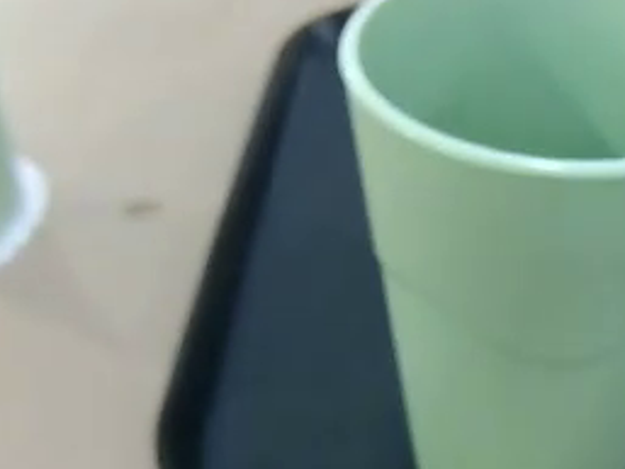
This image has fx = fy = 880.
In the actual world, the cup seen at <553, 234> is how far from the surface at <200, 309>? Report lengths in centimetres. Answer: It comes to 19.9 centimetres.
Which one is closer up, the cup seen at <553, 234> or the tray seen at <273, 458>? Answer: The cup is nearer the lens.
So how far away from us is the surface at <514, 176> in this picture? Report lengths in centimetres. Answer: Roughly 14.1 centimetres from the viewpoint.
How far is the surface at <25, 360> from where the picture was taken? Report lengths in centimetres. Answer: It's about 34.0 centimetres away.
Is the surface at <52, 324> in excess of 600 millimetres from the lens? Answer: no
